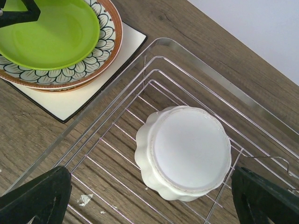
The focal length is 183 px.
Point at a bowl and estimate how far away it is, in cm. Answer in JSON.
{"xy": [187, 154], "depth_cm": 23.1}
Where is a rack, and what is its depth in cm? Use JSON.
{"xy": [205, 69], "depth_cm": 23.8}
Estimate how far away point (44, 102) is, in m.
0.27
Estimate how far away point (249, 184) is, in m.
0.08
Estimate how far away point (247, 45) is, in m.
0.42
